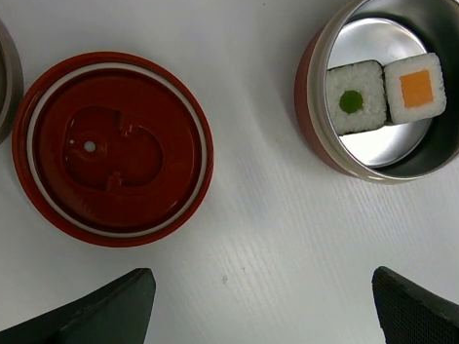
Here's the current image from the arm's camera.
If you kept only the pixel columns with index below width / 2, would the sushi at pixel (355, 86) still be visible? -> No.
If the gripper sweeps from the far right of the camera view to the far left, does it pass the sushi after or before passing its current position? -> Before.
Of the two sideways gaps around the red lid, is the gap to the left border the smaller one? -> Yes.
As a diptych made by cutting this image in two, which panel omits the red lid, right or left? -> Right.
